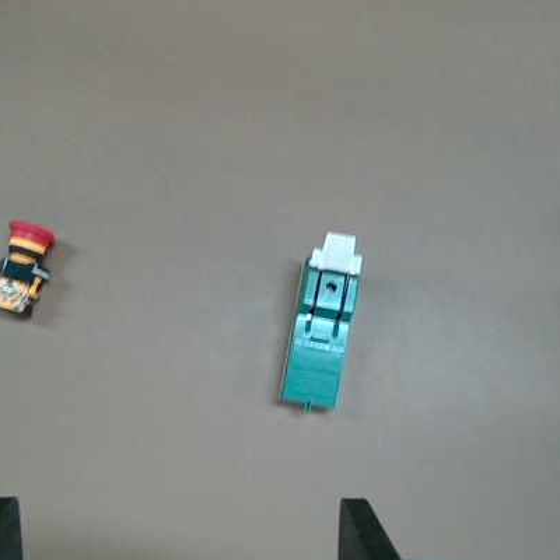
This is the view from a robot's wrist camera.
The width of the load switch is 4.4 centimeters.
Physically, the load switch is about 13.6 centimeters in length.
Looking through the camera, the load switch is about 43.0 centimeters away.
